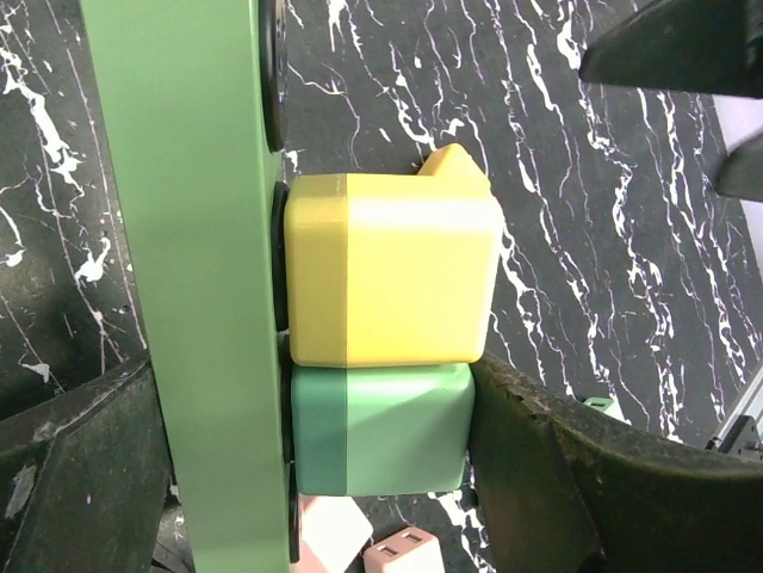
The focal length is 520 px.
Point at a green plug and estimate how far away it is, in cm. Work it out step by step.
Position in the image: (382, 430)
Opposite edges: (294, 432), (468, 428)
Apparent size = sqrt((468 - 294)^2 + (432 - 428)^2) = 174 px
Actual size: about 4.1 cm
Depth = focal length * actual size / apparent size = 520 * 4.1 / 174 = 12.3 cm
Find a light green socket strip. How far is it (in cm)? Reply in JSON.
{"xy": [191, 287], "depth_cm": 10.1}
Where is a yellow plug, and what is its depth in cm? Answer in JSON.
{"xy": [394, 281], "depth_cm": 10.5}
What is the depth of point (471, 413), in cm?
12.2
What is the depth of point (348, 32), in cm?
30.3
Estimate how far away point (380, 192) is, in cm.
10.3
